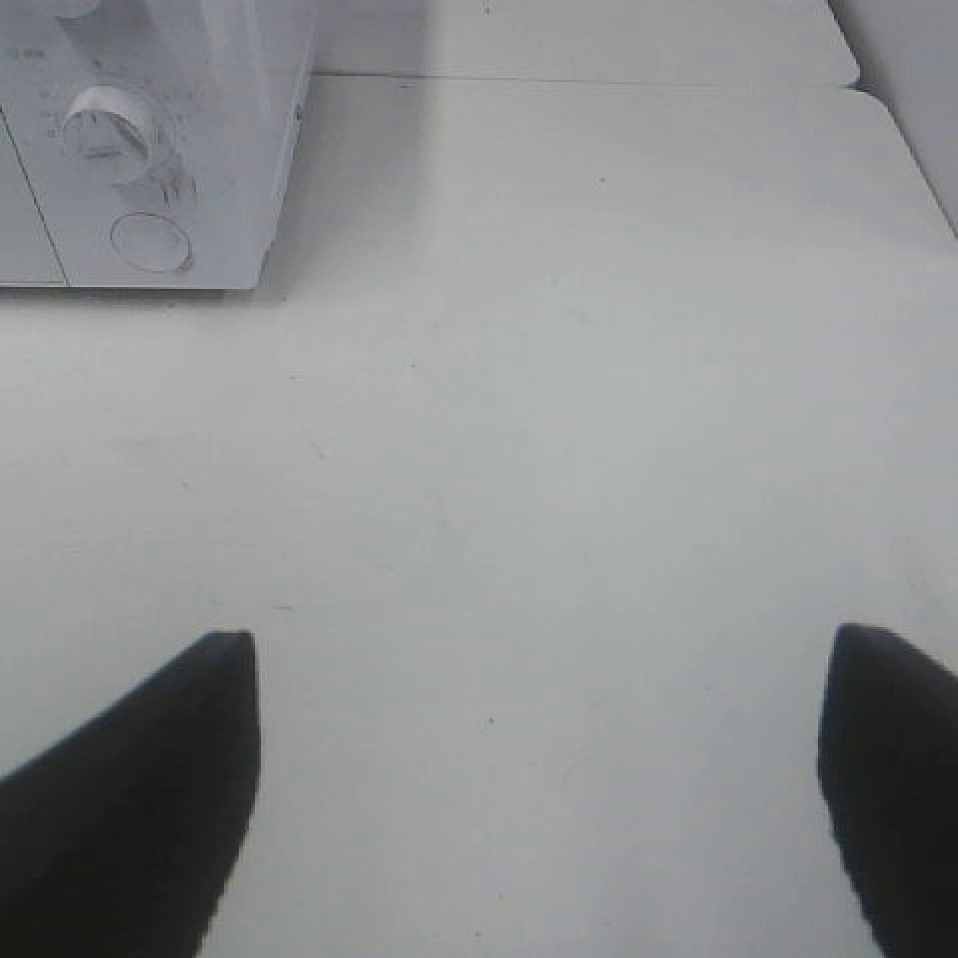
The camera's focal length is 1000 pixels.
Query: Straight-line from the fingertips, is the microwave at pixel (96, 144) further than 530 millimetres away?
Result: no
Query: On which side of the gripper's jaws does the round button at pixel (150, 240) appear in the photo, left or right?
Result: left
